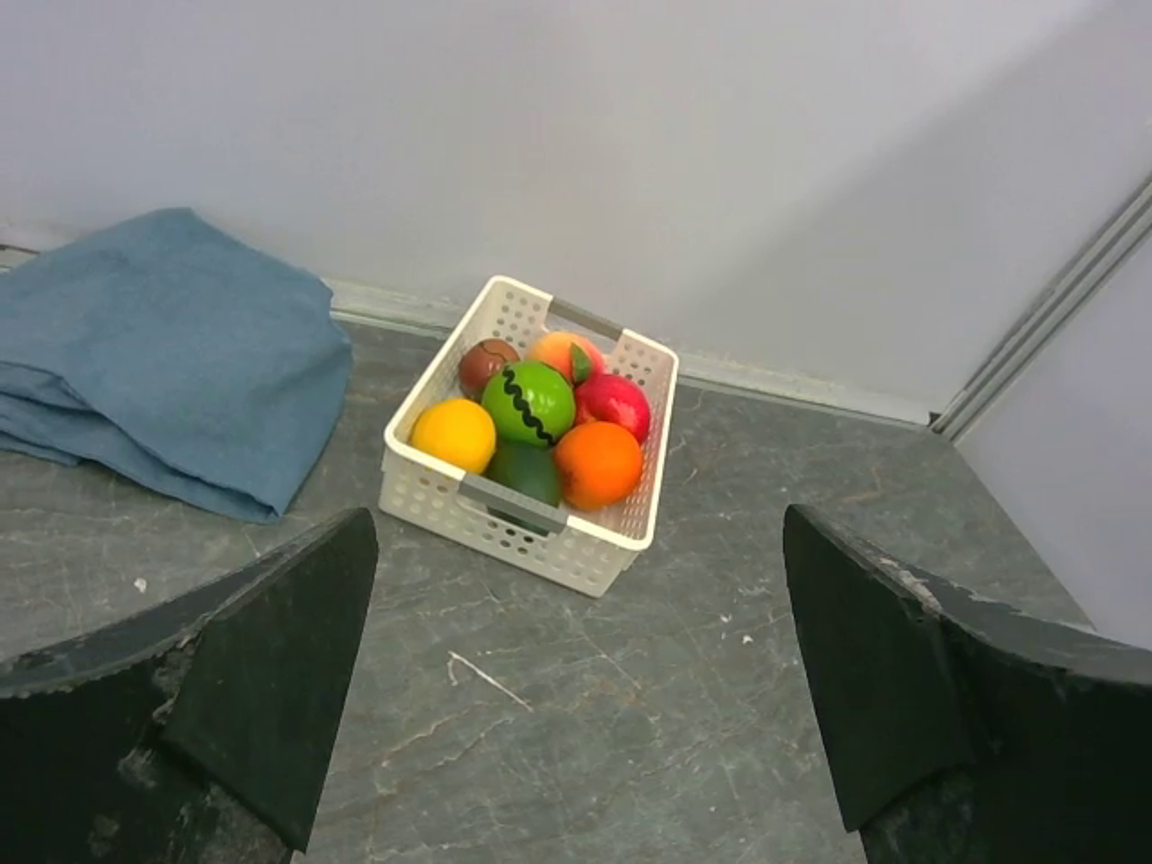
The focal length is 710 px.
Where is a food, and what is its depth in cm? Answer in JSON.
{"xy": [531, 423], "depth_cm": 60.1}
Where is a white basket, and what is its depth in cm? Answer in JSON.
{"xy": [522, 540], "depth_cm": 53.5}
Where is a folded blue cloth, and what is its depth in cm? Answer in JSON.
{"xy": [162, 360], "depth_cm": 53.0}
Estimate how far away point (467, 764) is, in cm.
43.2
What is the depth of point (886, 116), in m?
0.720
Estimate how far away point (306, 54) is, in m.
0.588
